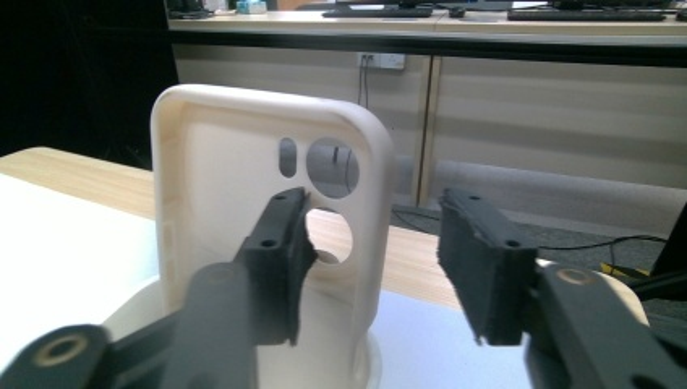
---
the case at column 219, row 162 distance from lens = 11.6 centimeters.
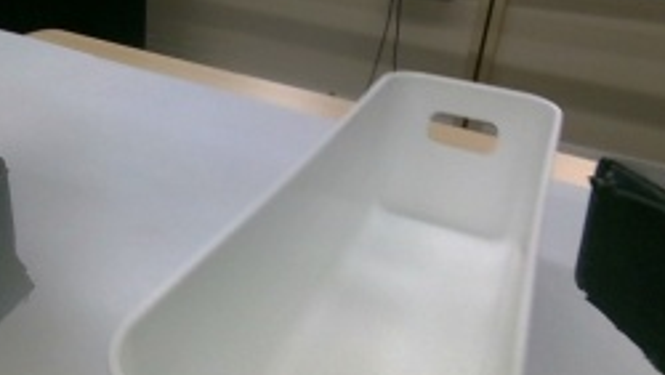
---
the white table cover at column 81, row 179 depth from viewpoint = 38.7 centimeters.
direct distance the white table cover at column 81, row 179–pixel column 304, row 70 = 140.3 centimeters.
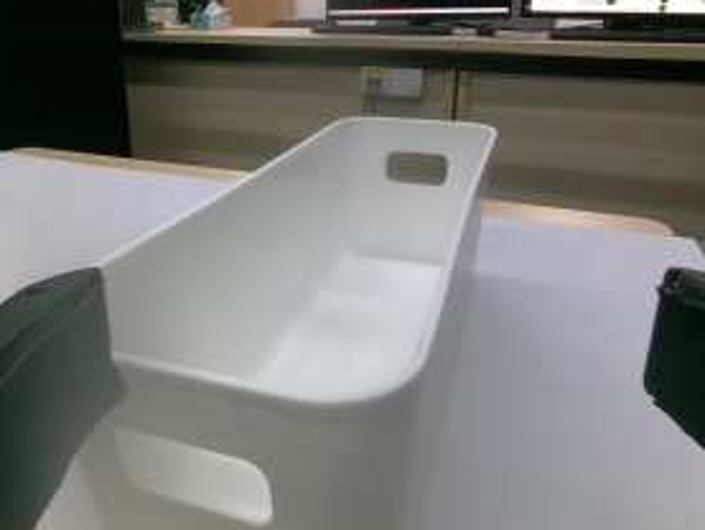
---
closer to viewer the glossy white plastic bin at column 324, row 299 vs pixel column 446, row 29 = The glossy white plastic bin at column 324, row 299.
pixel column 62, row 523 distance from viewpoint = 18.8 centimeters.
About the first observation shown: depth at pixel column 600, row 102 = 110.0 centimeters.
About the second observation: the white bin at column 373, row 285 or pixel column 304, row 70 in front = The white bin at column 373, row 285.
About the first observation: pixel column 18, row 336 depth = 22.7 centimeters.
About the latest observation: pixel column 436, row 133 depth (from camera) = 34.6 centimeters.
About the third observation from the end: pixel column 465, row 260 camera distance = 8.7 centimeters.
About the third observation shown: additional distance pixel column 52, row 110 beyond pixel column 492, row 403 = 121.6 centimeters.
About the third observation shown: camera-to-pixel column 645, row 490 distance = 21.5 centimeters.
